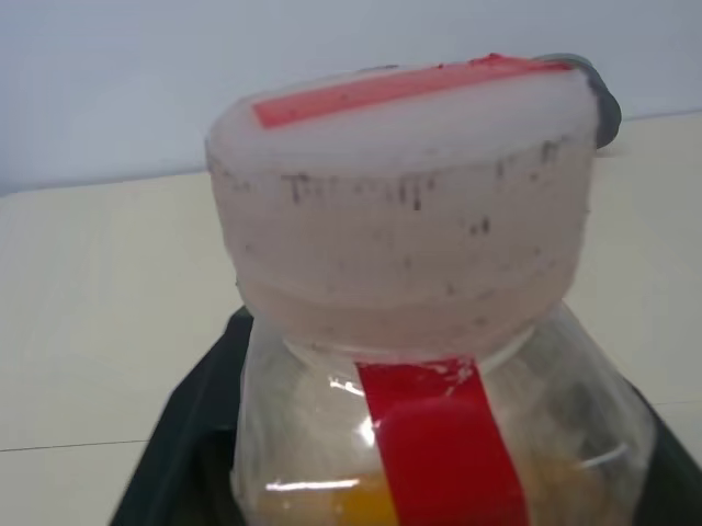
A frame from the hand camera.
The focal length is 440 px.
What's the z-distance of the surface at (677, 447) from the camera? 6.9 cm
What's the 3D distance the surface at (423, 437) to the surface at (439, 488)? 0.7 cm
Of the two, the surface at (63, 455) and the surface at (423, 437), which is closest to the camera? The surface at (423, 437)
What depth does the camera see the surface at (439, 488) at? 6.0 cm
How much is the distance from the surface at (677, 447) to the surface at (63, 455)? 24.7 cm
